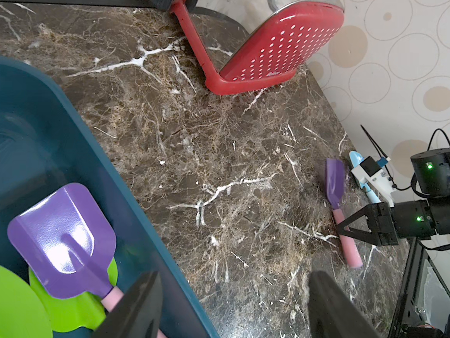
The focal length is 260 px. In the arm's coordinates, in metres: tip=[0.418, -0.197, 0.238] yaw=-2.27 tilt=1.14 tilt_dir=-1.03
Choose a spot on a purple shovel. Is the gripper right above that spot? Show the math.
Purple shovel: pixel (62, 235)
Going straight down, the gripper lands at: (102, 299)
Offset right in the picture: about -0.048 m
Offset up in the picture: about 0.046 m
Picture right, in the arm's axes = (cos(yaw), sin(yaw)) = (cos(-2.27), sin(-2.27)) = (-0.644, -0.765)
Picture up, in the arm's axes = (-sin(yaw), cos(yaw)) = (0.765, -0.644)
Move = offset right * picture right + offset up * picture up = -0.048 * (-0.644, -0.765) + 0.046 * (0.765, -0.644) = (0.066, 0.007) m
Target = tip + move = (0.418, -0.197) + (0.066, 0.007) = (0.484, -0.190) m
Distance to move = sqrt(0.066^2 + 0.007^2) = 0.066 m
Lined up (within 0.02 m)? 0.066 >= 0.02, so no
